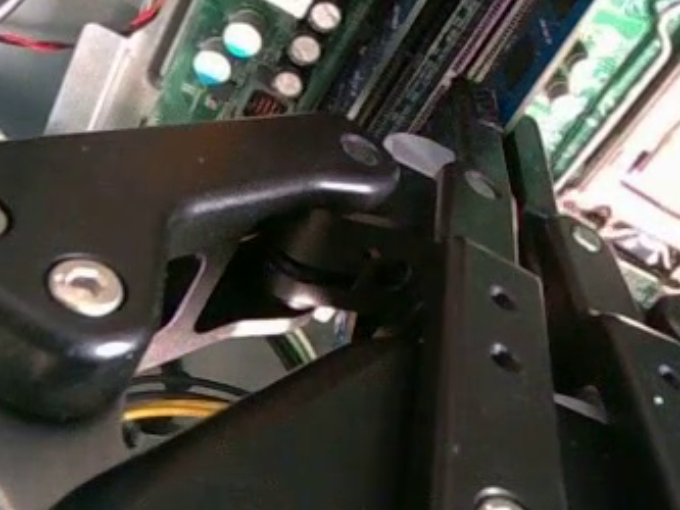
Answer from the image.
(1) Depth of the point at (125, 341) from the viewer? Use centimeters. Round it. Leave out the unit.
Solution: 7
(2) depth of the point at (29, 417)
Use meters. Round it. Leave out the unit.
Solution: 0.08
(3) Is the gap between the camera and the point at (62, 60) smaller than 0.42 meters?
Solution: yes
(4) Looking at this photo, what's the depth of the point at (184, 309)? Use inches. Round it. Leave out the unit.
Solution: 4
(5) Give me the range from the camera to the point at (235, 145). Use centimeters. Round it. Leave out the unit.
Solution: 11
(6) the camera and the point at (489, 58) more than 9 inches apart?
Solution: no
